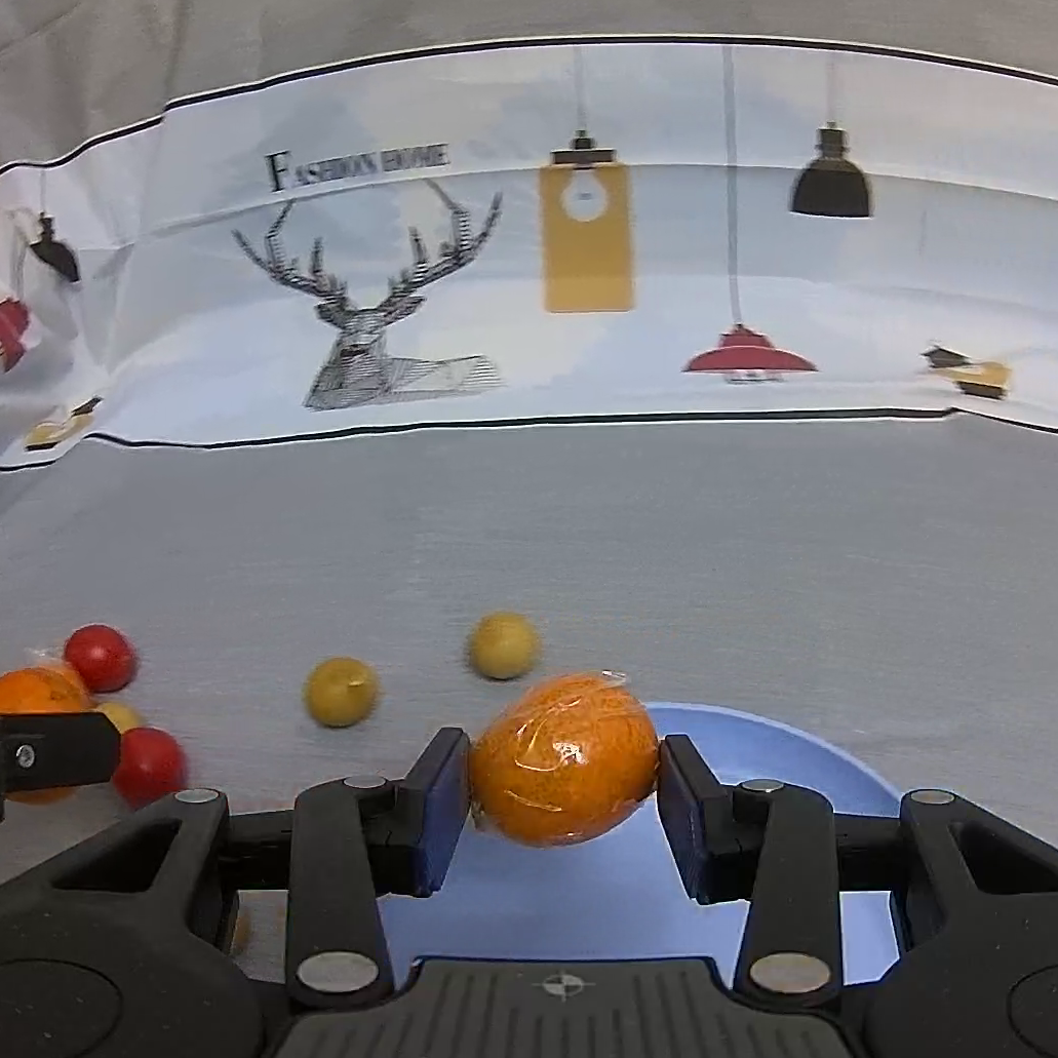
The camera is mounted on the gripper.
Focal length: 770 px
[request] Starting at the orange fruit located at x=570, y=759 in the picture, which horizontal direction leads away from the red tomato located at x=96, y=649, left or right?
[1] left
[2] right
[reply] 2
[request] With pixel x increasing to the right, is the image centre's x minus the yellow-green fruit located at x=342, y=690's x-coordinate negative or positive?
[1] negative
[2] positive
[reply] 2
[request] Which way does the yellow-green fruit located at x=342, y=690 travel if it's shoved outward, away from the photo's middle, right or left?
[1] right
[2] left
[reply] 2
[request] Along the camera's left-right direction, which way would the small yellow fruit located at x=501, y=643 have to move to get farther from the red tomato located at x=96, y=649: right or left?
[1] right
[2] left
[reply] 1
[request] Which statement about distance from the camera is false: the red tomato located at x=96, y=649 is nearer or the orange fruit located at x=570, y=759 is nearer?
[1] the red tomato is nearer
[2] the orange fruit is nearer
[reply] 1
